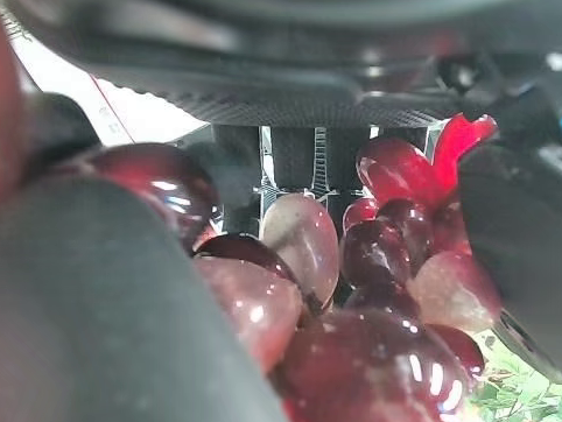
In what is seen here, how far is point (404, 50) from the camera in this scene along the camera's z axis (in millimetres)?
53

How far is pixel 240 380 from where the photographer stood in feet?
0.146

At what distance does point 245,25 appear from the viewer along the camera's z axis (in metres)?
0.051

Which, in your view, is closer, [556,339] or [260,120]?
[556,339]

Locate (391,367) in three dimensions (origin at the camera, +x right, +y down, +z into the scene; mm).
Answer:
(18, 25, 54)

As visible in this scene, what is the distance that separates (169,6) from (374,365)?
0.197 feet

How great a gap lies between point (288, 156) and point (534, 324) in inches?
3.13

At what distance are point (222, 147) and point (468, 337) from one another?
75 millimetres

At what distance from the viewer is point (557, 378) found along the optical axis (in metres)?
0.070

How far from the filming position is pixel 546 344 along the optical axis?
6.6 cm

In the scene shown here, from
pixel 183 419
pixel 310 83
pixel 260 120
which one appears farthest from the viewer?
pixel 260 120

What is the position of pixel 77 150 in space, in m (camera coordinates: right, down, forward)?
(-0.033, -0.010, 0.061)

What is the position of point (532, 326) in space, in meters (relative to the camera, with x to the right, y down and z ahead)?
(0.052, 0.024, 0.067)

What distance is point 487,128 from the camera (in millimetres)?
90

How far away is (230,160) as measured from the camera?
0.093 meters

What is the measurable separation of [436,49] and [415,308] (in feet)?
0.164

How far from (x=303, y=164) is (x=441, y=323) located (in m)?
0.063

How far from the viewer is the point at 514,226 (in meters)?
0.060

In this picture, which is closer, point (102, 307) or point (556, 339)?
point (102, 307)

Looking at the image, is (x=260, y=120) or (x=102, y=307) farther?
(x=260, y=120)

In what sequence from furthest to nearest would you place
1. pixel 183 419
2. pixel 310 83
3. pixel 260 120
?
pixel 260 120 → pixel 310 83 → pixel 183 419

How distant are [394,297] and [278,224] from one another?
1.63 inches

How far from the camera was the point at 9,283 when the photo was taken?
4.4 cm
